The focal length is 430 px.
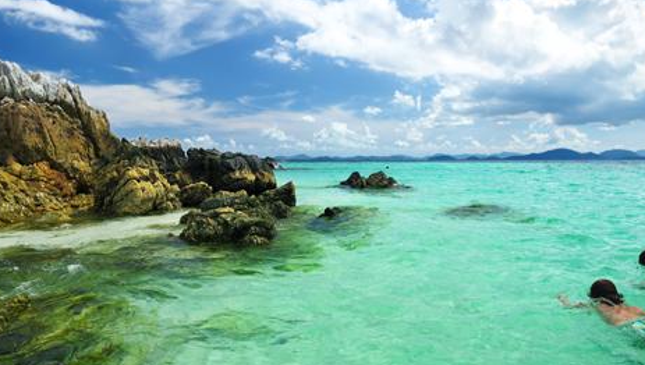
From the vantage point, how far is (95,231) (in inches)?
731

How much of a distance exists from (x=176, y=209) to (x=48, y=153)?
24.1 feet

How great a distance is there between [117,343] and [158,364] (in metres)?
1.13

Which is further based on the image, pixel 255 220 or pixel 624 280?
pixel 255 220

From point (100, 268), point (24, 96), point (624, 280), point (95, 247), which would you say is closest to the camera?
point (624, 280)

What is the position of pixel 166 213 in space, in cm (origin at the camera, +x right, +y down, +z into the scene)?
(-847, 172, 2470)

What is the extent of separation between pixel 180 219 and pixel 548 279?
52.3 ft

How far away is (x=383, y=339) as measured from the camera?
7.52m

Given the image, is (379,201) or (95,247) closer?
(95,247)

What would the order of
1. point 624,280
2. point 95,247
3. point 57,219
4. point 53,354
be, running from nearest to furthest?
point 53,354, point 624,280, point 95,247, point 57,219

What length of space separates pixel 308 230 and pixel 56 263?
9189 millimetres

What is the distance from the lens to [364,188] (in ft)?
144

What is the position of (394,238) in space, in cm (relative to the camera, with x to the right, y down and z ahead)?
(289, 223, 1686)

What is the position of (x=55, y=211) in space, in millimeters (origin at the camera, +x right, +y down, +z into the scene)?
(-13536, 1453, 23500)

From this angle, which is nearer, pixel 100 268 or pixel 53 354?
pixel 53 354

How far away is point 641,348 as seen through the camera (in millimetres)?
6552

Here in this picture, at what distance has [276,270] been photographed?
12342 millimetres

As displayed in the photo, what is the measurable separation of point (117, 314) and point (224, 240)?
7.23 m

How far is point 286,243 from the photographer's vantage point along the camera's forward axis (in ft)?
53.5

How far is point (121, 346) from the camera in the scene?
23.9 feet

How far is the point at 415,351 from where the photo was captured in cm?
696

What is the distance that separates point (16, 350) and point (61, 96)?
82.8 feet

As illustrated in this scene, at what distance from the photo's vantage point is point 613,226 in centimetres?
1816
